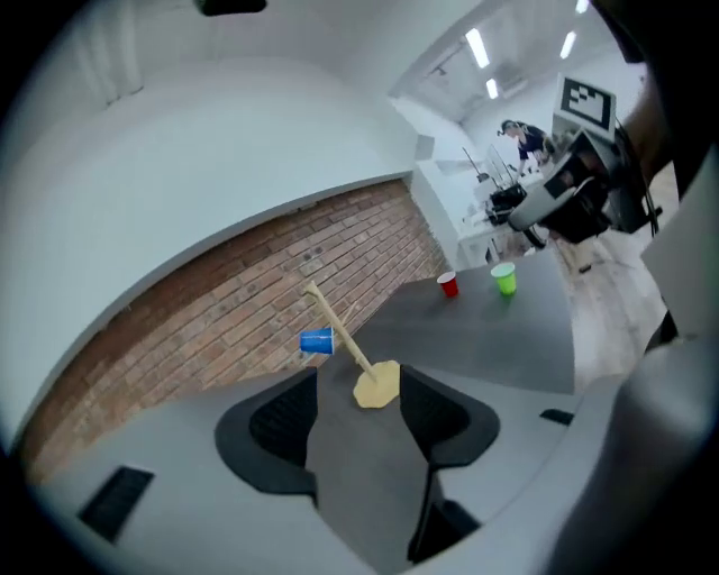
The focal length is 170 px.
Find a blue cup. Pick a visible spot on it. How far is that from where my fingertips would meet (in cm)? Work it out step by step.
Where the fingertips would meet: pixel (370, 363), depth: about 11.0 cm
Blue cup: pixel (318, 340), depth: about 38.5 cm
Forward = object depth - fingertip depth = 38.5 - 11.0 = 27.5 cm
Right of the fingertips: about -10.3 cm
Down from the fingertips: about 7.8 cm
Straight-line distance = sqrt(forward^2 + right^2 + down^2) = sqrt(27.5^2 + (-10.3)^2 + 7.8^2) = 30.4 cm
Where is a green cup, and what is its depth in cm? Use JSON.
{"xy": [502, 272], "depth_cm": 43.3}
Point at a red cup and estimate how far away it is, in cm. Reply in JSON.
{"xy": [447, 280], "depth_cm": 63.6}
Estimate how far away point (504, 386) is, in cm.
24.4
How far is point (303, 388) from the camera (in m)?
0.077
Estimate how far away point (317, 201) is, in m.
0.890
